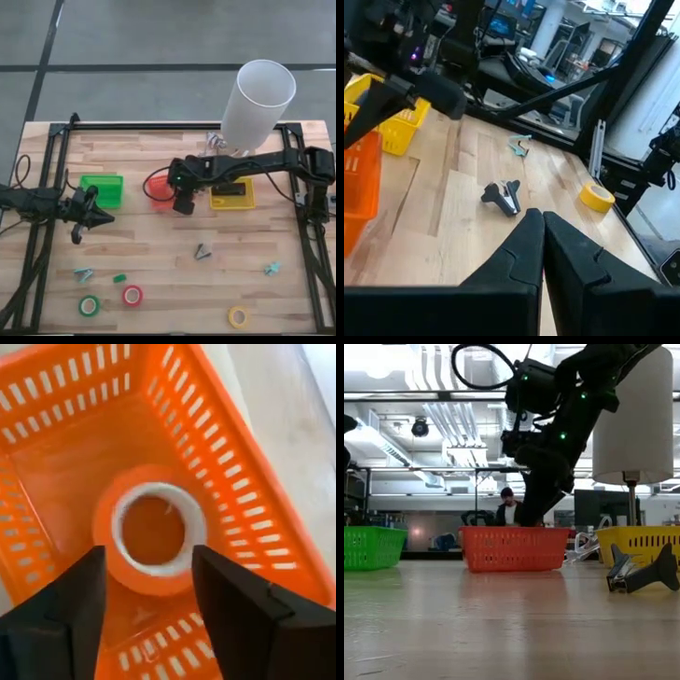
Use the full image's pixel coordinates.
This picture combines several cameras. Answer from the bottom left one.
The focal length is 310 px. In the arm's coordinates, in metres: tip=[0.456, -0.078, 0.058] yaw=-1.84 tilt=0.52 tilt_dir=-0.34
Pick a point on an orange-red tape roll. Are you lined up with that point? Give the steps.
Orange-red tape roll: at (148, 531)
Going straight down, the gripper lands at: (146, 563)
Error right in the image ≈ 0.003 m
Error up in the image ≈ 0.018 m
Image right, in the arm's axes = (cos(yaw), sin(yaw)) = (cos(-1.84), sin(-1.84)) = (-0.266, -0.964)
Image up, in the arm's axes = (-sin(yaw), cos(yaw)) = (0.964, -0.266)
Move = error right · image right + error up · image up = 0.003 · (-0.266, -0.964) + 0.018 · (0.964, -0.266) = (0.017, -0.008) m
Target = tip + move = (0.456, -0.078) + (0.017, -0.008) = (0.473, -0.086) m
Length of the move = √(0.017² + (-0.008)²) = 0.019 m
Lined up (within 0.02 m)? 0.019 < 0.02, so yes
